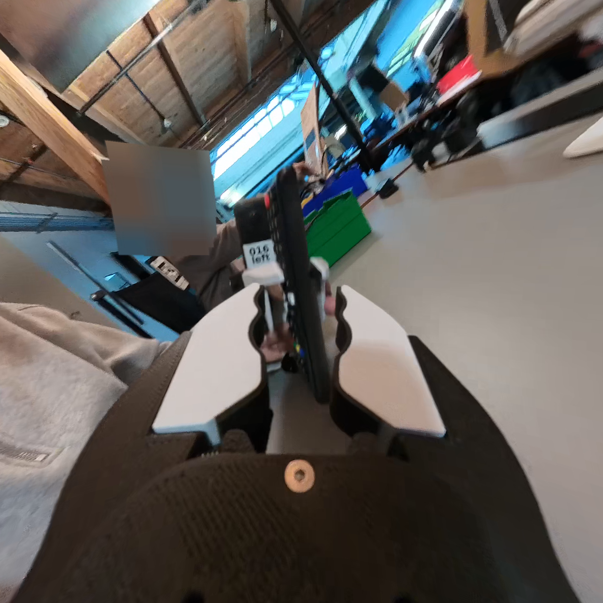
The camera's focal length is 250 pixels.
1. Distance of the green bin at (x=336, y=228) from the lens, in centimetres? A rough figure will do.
55 centimetres
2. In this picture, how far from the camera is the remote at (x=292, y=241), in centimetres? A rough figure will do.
16 centimetres
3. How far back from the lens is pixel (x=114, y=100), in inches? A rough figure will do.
136 inches
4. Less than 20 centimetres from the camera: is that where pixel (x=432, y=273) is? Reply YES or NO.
NO
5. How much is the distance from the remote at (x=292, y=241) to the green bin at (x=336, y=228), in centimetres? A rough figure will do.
42 centimetres
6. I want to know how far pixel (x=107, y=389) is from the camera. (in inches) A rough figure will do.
12 inches
